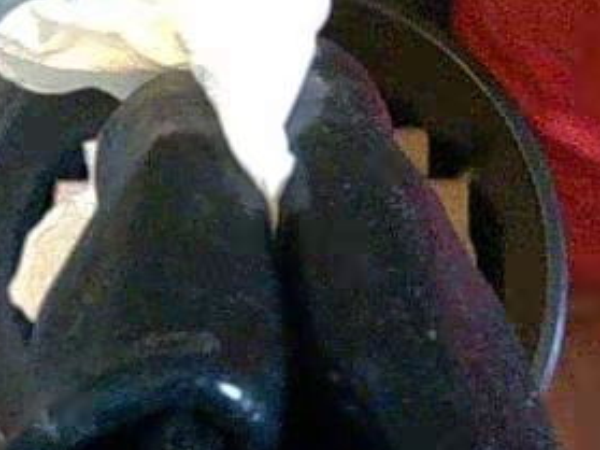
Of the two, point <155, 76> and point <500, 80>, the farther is point <500, 80>.
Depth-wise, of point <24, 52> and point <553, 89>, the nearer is point <24, 52>.
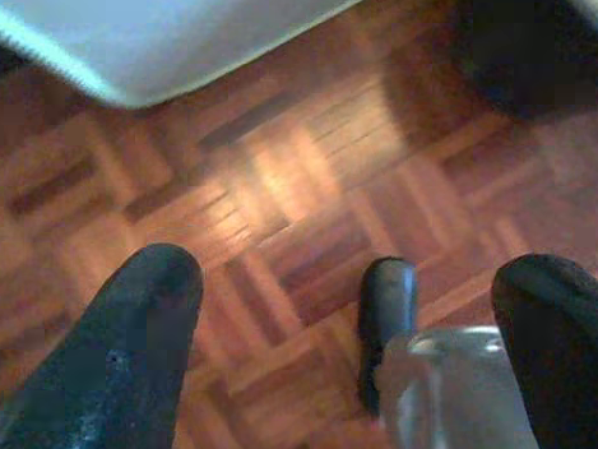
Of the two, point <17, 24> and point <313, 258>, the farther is point <313, 258>.
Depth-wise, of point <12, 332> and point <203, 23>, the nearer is point <203, 23>.
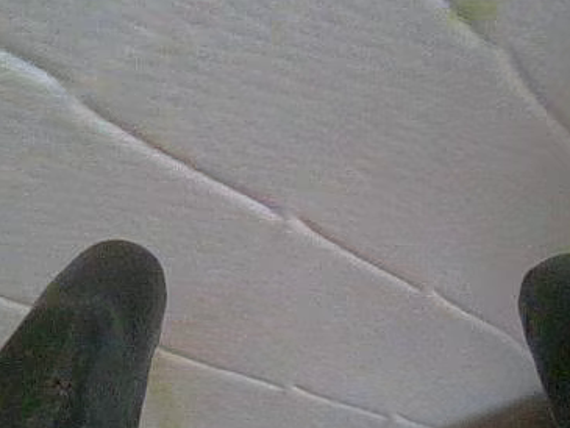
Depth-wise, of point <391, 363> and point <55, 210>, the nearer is point <55, 210>.
